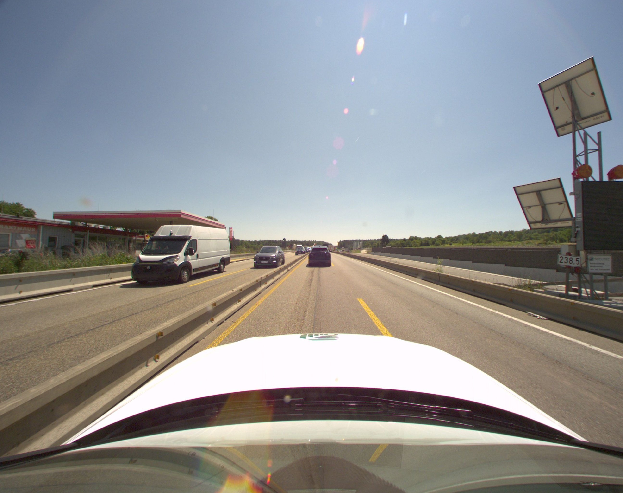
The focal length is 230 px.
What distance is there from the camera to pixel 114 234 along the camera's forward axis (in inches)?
1337

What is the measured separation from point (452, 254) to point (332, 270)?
2470 inches

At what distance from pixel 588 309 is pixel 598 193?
10.2 feet

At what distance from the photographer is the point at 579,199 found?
18.6ft

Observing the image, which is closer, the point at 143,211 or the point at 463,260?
the point at 143,211

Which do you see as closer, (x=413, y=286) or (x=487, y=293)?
(x=487, y=293)

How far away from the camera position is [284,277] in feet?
38.2

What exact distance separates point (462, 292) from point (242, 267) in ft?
49.7

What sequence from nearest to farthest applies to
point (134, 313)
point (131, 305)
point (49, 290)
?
point (134, 313) → point (131, 305) → point (49, 290)

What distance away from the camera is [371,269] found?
16335 mm

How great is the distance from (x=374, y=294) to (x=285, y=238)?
62.4 metres

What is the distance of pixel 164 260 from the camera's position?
394 inches

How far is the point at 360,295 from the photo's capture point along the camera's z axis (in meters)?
7.27

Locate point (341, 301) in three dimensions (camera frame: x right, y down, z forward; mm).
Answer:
(722, 1557, 6480)

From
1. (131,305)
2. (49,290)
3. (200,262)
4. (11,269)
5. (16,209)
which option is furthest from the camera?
(16,209)

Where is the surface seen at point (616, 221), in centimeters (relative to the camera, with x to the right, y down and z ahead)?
(719, -56, 558)

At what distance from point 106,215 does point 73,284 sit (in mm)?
24159

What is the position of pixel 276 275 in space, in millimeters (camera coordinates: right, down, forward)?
(-1885, 1426, 11038)

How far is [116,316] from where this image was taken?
17.4 ft

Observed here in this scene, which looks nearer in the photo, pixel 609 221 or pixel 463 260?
pixel 609 221

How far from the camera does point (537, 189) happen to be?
7070 millimetres

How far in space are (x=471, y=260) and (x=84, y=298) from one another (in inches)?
2647

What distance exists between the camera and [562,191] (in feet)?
22.0
